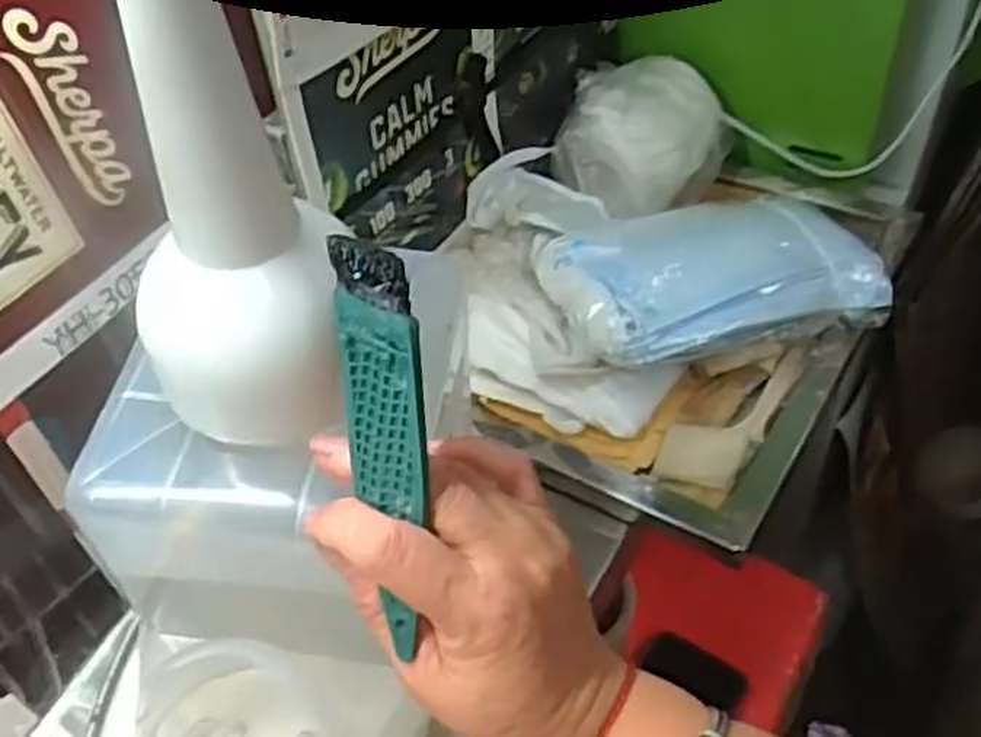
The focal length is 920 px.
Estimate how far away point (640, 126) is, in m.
0.620
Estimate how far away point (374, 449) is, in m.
0.298
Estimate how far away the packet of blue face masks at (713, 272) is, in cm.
56.6
